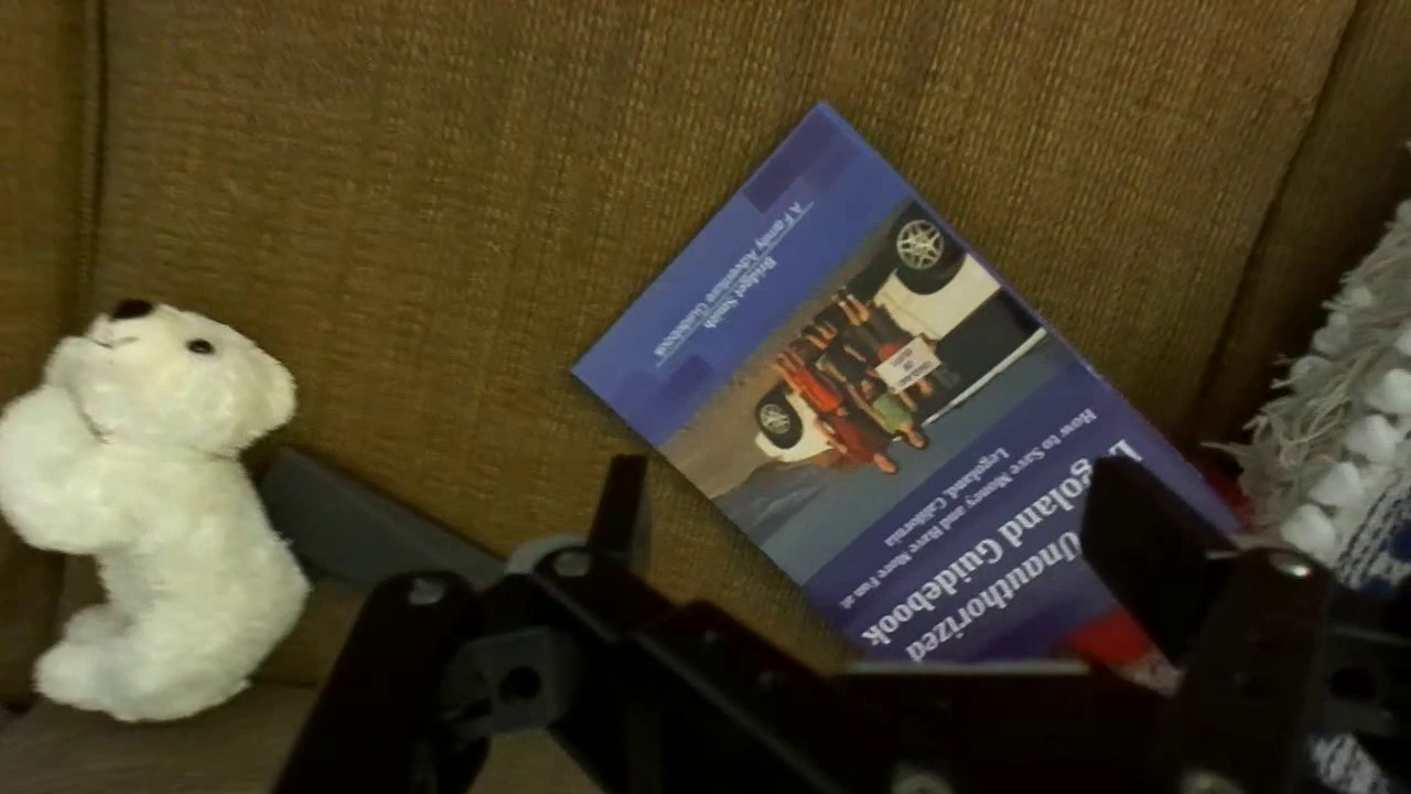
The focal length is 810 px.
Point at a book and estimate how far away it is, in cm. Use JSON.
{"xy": [830, 362], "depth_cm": 34.3}
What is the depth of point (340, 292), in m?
0.36
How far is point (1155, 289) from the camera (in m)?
0.36
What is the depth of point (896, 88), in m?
0.33
